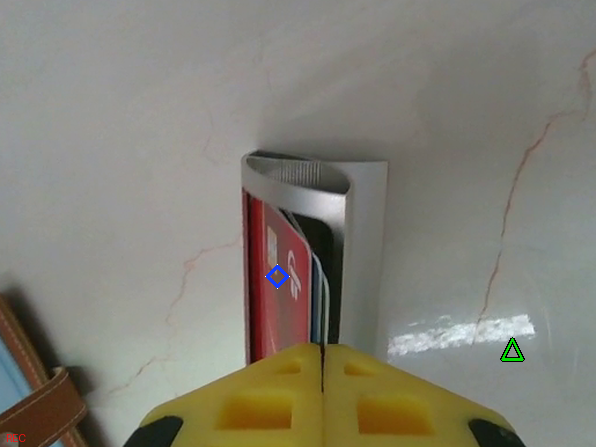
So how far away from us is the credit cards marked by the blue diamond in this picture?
13 centimetres
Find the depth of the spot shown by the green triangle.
14 centimetres
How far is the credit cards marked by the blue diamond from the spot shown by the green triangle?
8 centimetres
